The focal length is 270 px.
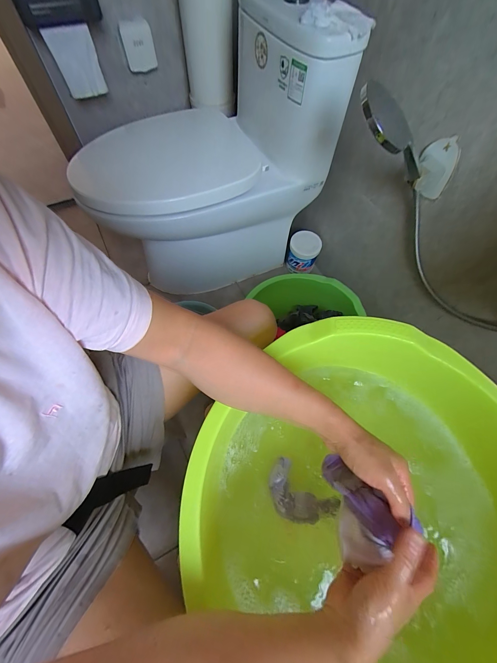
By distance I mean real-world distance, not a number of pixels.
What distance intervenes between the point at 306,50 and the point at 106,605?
92.0 cm

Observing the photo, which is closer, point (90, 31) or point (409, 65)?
point (409, 65)

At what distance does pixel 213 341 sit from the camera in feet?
0.945

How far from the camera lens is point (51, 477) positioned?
0.873 ft

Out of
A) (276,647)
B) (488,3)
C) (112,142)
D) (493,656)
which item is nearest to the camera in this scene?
(276,647)

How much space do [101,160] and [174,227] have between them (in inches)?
19.78

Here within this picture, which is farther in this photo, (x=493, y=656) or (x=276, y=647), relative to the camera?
(x=493, y=656)

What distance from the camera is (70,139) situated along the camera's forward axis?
0.992m

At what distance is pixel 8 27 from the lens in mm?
755

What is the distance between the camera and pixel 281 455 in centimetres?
40.6

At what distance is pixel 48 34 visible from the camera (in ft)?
2.289

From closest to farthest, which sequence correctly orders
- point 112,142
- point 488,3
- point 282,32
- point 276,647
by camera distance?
point 276,647 → point 488,3 → point 282,32 → point 112,142

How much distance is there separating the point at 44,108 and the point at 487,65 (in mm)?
1232

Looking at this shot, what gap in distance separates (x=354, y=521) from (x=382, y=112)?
0.640 m

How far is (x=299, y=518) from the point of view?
37.9cm

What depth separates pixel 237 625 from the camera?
22.8 cm

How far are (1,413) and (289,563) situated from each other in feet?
1.162

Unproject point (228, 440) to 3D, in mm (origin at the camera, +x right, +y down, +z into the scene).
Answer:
(-29, 155, 381)

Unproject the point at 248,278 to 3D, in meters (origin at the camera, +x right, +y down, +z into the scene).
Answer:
(0.001, -0.207, 1.044)

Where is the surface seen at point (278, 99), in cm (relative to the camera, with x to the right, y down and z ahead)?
(7.5, -58.5, 67.6)

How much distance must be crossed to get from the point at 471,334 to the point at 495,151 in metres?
0.374

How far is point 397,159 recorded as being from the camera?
0.639m
